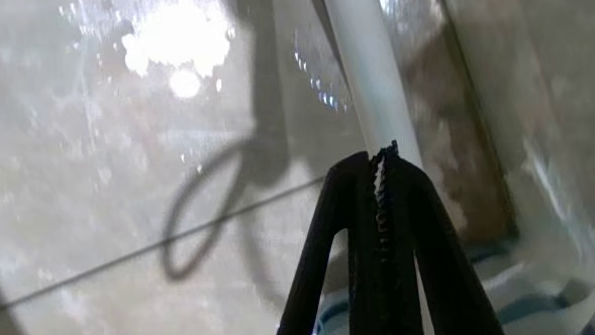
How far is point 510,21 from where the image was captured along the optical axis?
0.284 meters

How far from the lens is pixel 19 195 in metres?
0.342

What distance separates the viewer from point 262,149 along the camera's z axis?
0.339 m

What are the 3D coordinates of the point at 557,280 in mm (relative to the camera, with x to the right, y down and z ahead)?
(100, 44, 249)

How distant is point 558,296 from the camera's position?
0.246 meters

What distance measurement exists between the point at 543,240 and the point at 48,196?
0.799 ft

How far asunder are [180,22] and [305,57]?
63 millimetres

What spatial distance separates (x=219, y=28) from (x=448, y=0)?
0.110m

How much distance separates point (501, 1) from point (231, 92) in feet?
0.441

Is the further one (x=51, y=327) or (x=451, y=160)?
(x=51, y=327)

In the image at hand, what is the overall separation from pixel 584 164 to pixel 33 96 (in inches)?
11.24

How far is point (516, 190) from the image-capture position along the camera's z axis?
0.278 m

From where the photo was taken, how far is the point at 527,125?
29.5 cm

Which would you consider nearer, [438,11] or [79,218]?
[438,11]

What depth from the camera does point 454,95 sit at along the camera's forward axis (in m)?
0.293

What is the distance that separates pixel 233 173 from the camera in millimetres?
341

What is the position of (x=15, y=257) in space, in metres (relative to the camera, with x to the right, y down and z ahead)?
(-0.151, 0.049, 0.349)

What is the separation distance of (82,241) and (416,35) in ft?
0.662

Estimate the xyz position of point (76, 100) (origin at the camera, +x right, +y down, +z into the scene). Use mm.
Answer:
(-111, -33, 332)

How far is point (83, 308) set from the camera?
35.7 cm

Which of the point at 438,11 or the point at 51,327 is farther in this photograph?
the point at 51,327
